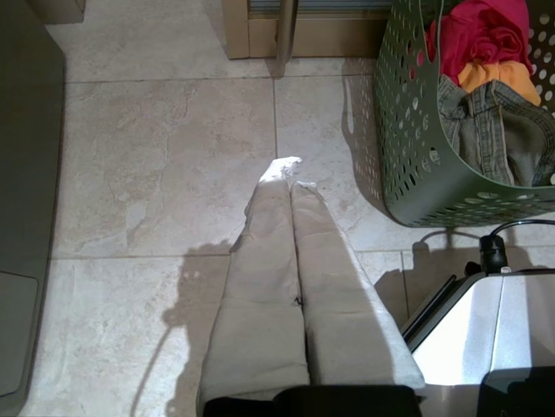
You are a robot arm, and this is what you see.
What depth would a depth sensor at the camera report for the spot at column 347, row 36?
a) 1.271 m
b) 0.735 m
b) 0.735 m
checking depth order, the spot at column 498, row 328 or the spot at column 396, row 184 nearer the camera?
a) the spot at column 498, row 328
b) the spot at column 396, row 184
a) the spot at column 498, row 328
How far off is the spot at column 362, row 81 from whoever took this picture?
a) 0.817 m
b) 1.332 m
a) 0.817 m
